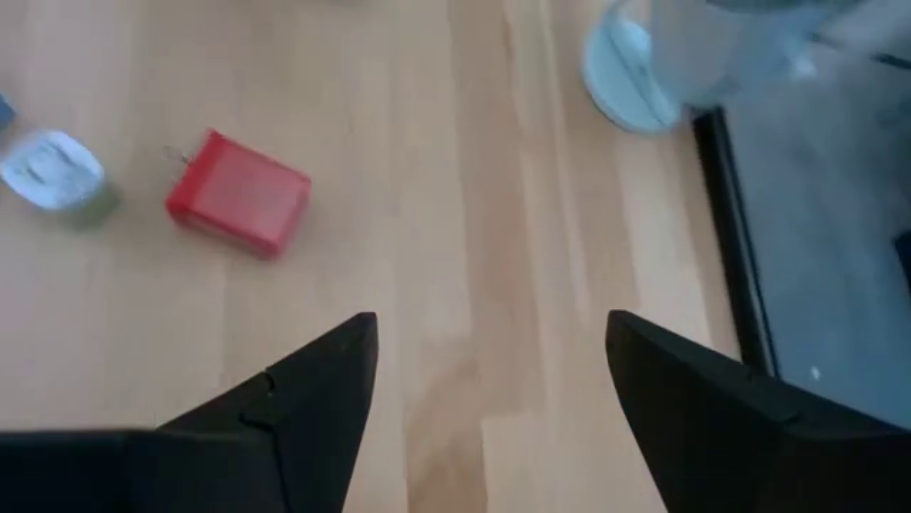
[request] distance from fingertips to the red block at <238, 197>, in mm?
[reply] 172 mm
